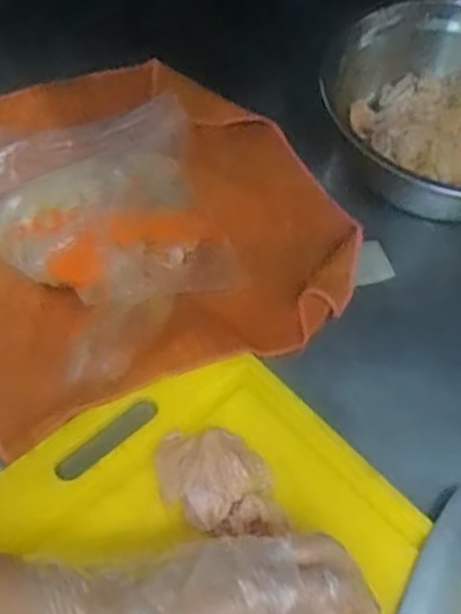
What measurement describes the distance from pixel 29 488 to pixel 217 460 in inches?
4.94

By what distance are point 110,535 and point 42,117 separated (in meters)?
0.377

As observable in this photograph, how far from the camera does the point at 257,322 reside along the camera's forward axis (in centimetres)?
53.0

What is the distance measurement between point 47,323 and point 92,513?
15.5 cm

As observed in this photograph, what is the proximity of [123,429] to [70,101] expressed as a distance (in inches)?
12.55

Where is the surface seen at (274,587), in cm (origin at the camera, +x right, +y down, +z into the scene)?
(2.3, 14.5, 34.5)

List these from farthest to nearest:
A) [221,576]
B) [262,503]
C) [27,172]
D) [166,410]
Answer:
[27,172] → [166,410] → [262,503] → [221,576]

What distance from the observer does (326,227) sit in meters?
0.588

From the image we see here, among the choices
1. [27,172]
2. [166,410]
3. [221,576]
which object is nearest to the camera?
[221,576]

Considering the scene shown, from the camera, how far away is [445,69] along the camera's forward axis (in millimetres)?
677

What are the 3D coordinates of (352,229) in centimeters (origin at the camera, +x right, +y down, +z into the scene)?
(9.9, -6.1, 59.0)

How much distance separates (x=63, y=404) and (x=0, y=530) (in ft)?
0.318

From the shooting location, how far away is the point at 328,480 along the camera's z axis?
466mm

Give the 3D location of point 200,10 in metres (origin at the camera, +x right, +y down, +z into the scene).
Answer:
(-0.038, -0.344, 0.859)

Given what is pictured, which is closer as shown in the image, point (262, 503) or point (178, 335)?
point (262, 503)

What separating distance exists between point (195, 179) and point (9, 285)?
0.583ft

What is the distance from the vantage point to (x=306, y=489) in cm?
46.0

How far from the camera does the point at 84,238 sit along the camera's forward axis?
17.41 inches

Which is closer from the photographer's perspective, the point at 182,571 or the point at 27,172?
the point at 182,571

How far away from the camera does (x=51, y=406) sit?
0.473m

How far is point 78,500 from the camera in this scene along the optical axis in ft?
1.432

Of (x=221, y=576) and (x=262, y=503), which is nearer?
(x=221, y=576)

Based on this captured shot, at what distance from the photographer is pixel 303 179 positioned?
614 mm
